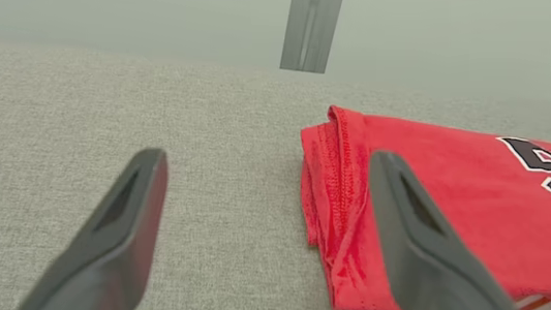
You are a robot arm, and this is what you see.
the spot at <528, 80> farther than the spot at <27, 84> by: 52.0 cm
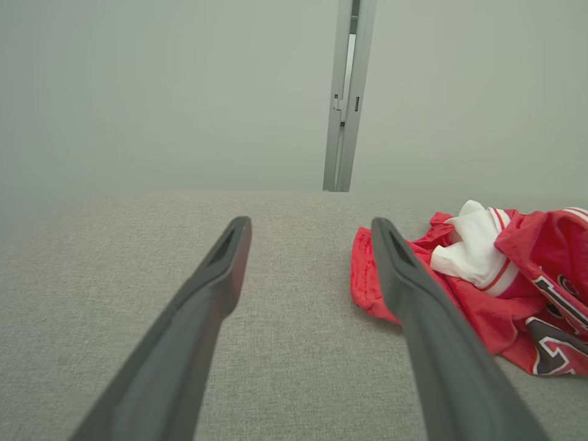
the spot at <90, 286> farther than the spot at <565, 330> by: 6.9 cm
